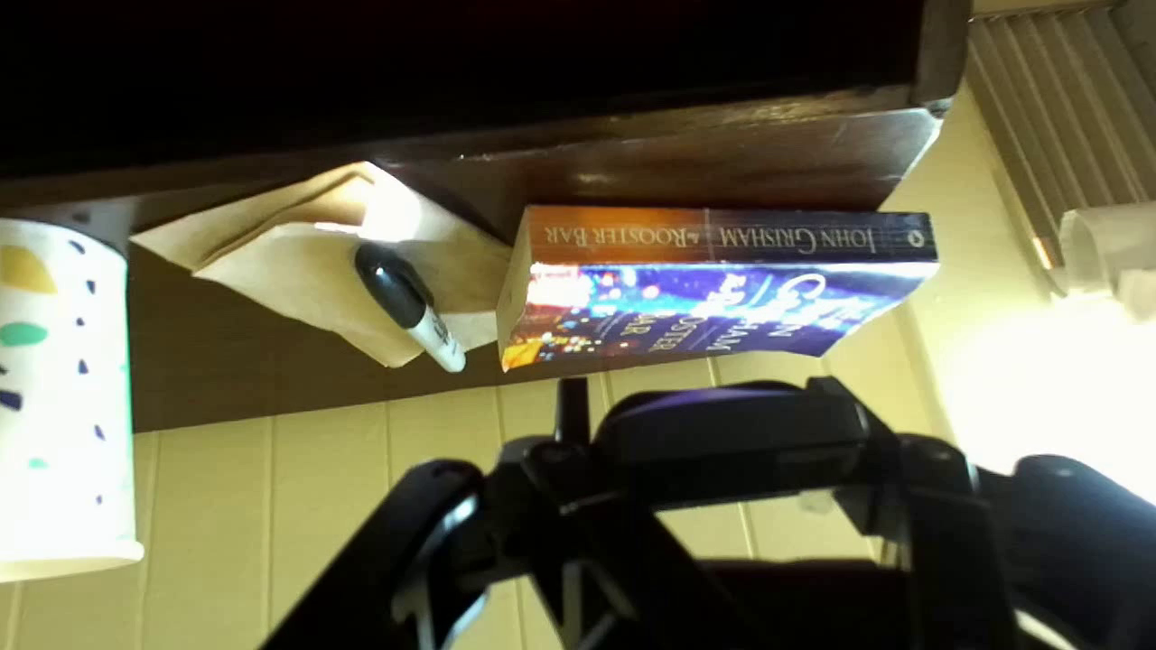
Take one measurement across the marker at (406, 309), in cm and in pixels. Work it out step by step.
Physical span ≈ 2.0 cm
Edge pixels: (393, 320), (429, 293)
Apparent span = √((429 - 393)² + (320 - 293)²) = 45 px
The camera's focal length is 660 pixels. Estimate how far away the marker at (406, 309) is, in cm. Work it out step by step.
Depth = focal length × physical span / apparent span = 660 × 2.0 / 45 = 29.3 cm
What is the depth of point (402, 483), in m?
0.114
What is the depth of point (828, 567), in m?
0.097
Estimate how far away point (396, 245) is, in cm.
26.9
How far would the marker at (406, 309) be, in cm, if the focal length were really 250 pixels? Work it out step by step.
Depth = focal length × physical span / apparent span = 250 × 2.0 / 45 = 11.1 cm
